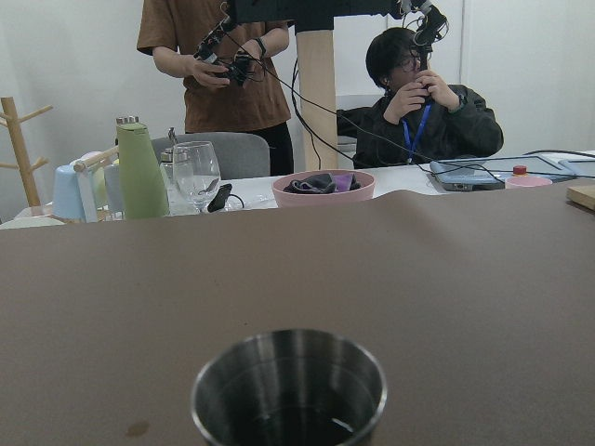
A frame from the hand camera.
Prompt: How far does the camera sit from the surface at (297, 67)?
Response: 1169 mm

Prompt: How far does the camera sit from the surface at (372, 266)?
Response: 436 mm

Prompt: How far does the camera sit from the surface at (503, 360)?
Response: 287 mm

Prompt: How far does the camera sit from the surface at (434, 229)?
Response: 522 mm

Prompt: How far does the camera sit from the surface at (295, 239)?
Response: 523 mm

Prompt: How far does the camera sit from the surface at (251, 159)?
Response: 1350 mm

